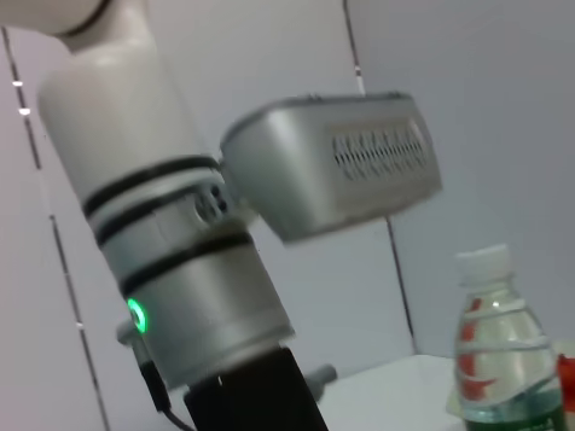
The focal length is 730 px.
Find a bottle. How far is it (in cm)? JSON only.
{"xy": [515, 417], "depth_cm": 41.2}
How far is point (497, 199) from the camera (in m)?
0.790
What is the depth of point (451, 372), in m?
0.874
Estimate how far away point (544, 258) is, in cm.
75.0
